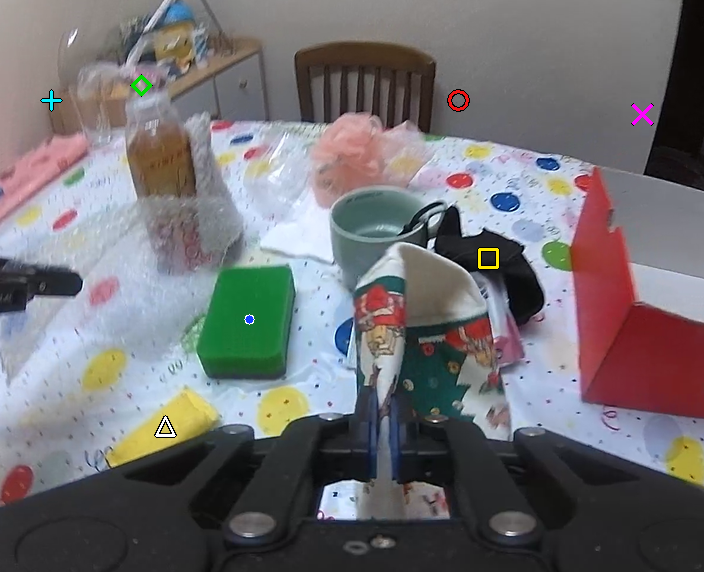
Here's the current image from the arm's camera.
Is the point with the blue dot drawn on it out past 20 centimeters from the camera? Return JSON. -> {"estimate": true}
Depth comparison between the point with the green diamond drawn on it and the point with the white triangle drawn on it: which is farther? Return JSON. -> {"estimate": "point with the green diamond drawn on it"}
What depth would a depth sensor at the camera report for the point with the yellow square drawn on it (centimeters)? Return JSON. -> {"estimate_cm": 33.4}
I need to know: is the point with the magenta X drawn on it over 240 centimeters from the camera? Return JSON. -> {"estimate": false}
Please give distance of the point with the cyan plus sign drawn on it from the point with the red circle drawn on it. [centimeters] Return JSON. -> {"estimate_cm": 111.4}
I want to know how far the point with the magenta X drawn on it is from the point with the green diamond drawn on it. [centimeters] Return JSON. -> {"estimate_cm": 135.2}
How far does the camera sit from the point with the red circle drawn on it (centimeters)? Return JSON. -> {"estimate_cm": 119.9}
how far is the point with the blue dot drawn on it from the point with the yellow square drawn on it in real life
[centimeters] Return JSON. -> {"estimate_cm": 19.3}
